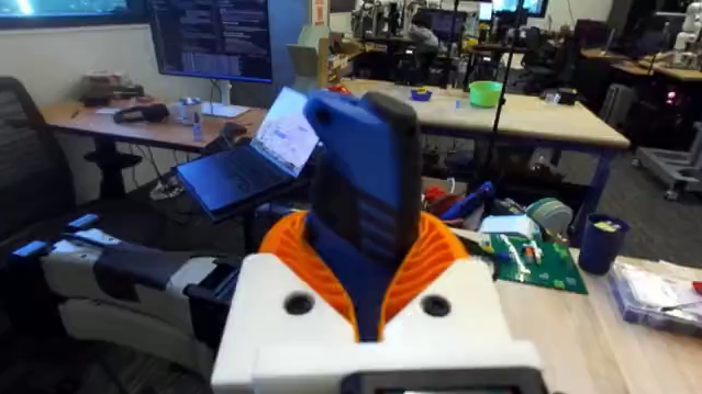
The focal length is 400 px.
Q1. Which is further into the scene, the screwdriver @ column 367, row 187 or the spot at pixel column 154, row 338?
A. the spot at pixel column 154, row 338
B. the screwdriver @ column 367, row 187
A1. A. the spot at pixel column 154, row 338

Q2. camera to the spot at pixel column 536, row 162 distance pls
A. 1100 mm
B. 2364 mm
C. 5080 mm
D. 512 mm
A2. B. 2364 mm

Q3. camera to the spot at pixel column 190, row 327 distance pls
A. 215 mm
B. 400 mm
C. 1384 mm
D. 744 mm
A3. B. 400 mm

Q4. Between the spot at pixel column 675, row 375 and the spot at pixel column 527, row 254, which is further from where the shot was taken?
A. the spot at pixel column 675, row 375
B. the spot at pixel column 527, row 254
A4. B. the spot at pixel column 527, row 254

Q5. closer to camera: the spot at pixel column 210, row 124 or the spot at pixel column 119, row 64?
A. the spot at pixel column 210, row 124
B. the spot at pixel column 119, row 64
A5. A. the spot at pixel column 210, row 124

Q6. How far apart, point to point, are the screwdriver @ column 367, row 187 and the spot at pixel column 154, row 338?
A. 385 mm
B. 229 mm
C. 81 mm
D. 136 mm
A6. A. 385 mm

Q7. Could you work out the distance between the spot at pixel column 675, row 375 and the spot at pixel column 536, row 162?
A. 5667 mm
B. 3978 mm
C. 1960 mm
D. 2792 mm
A7. C. 1960 mm

